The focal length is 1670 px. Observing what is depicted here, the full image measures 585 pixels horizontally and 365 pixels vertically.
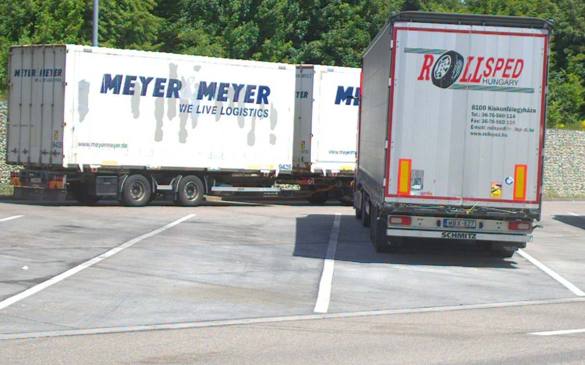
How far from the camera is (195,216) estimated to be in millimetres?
38273

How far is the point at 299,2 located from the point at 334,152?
11215 mm

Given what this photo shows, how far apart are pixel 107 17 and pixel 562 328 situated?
124 ft

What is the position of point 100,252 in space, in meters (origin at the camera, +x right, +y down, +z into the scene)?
(-3.03, 1.10, 26.52)

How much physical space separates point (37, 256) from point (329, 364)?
1263cm

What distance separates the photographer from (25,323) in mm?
16988

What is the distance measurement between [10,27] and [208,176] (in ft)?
35.7

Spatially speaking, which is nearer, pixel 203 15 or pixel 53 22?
pixel 53 22

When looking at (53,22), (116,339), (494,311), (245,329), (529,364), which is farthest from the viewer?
(53,22)

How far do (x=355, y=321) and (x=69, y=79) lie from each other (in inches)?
1003

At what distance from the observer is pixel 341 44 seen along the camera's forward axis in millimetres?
59267

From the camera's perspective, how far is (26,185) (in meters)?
43.8

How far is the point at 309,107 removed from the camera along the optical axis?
158ft

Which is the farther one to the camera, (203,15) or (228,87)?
(203,15)

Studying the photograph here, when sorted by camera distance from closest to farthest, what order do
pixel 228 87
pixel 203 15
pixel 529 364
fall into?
pixel 529 364 → pixel 228 87 → pixel 203 15

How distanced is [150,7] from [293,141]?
9.18m

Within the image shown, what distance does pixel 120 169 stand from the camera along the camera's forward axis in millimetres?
43475

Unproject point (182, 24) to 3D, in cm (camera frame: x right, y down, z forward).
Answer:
(-365, -522, 5560)

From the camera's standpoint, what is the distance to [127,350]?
14.7 meters

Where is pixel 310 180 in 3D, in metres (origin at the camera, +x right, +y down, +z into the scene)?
(0.51, -0.05, 47.89)

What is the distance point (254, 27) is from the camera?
5672cm

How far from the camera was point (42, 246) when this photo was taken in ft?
89.7

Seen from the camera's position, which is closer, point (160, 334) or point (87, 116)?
point (160, 334)
